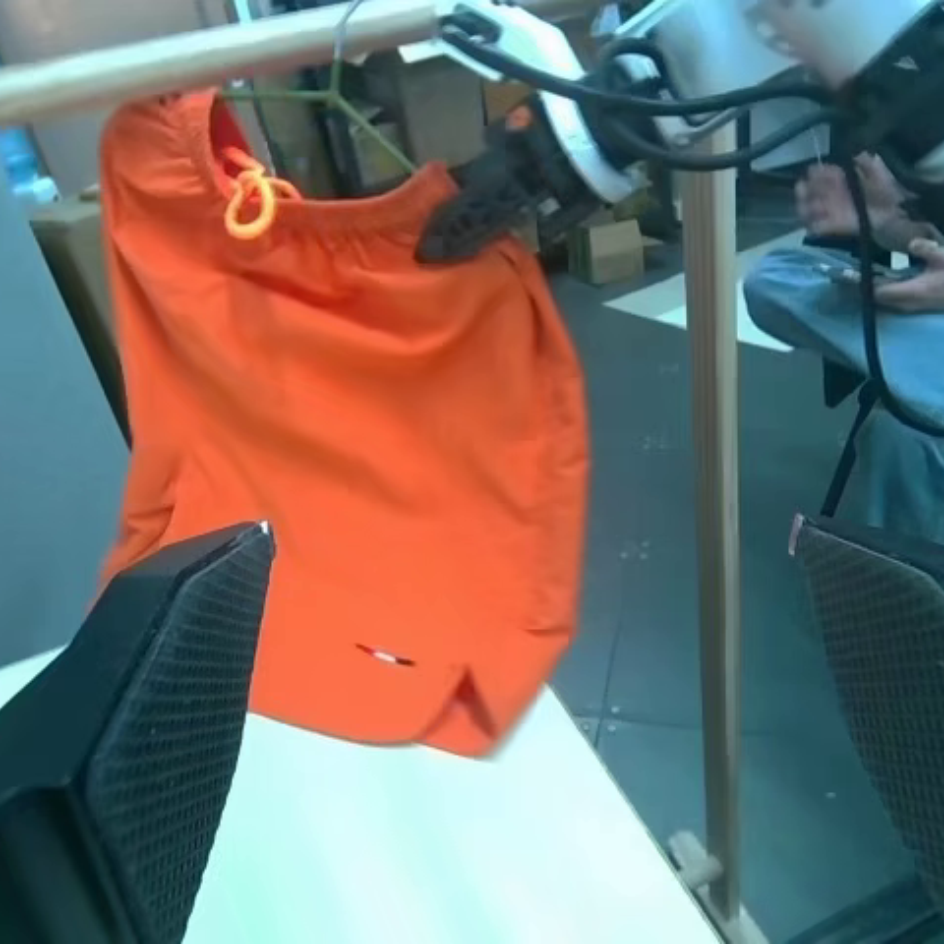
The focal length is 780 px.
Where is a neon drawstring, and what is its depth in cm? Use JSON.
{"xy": [252, 181], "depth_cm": 36.8}
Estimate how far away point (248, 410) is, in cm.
41.9
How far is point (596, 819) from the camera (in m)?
0.324
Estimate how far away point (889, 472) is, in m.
1.096
